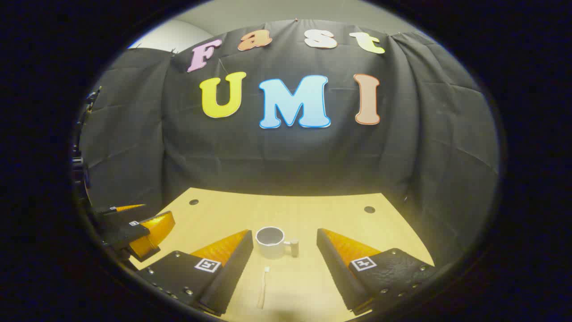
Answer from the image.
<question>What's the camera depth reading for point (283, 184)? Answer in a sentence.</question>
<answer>Along the camera's viewing axis, point (283, 184) is 76.7 centimeters out.</answer>
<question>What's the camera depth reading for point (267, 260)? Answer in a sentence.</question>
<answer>Point (267, 260) has a depth from the camera of 32.7 centimeters.</answer>
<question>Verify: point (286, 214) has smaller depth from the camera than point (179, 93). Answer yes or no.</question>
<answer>yes</answer>
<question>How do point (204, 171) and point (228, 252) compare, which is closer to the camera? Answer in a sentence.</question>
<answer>From the camera's viewpoint, the closer of point (204, 171) and point (228, 252) is point (228, 252).</answer>
